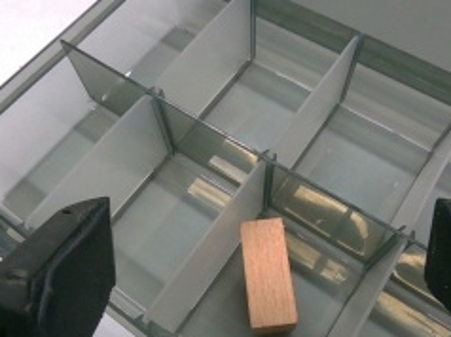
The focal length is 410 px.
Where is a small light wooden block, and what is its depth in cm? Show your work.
Position in the image: (266, 267)
Edge pixels: (244, 279), (288, 273)
Span in the image = √((288 - 244)² + (279 - 273)²) = 44 px
Real span ≈ 1.4 cm
Distance = focal length × real span / span in the image = 410 × 1.4 / 44 = 13.0 cm
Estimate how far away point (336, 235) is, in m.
0.152
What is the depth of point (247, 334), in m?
0.148
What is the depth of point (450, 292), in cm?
8.7
